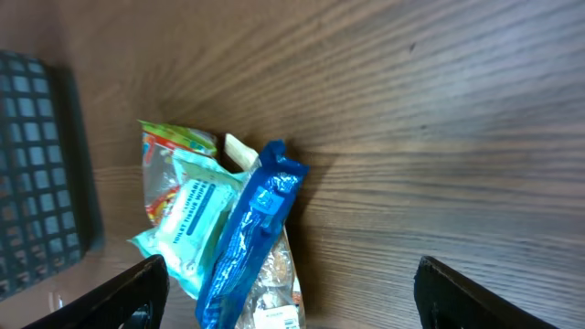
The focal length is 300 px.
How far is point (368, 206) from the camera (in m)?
0.25
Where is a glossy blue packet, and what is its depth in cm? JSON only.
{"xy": [252, 229], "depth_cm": 23.3}
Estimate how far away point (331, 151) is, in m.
0.26
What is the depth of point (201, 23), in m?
0.32
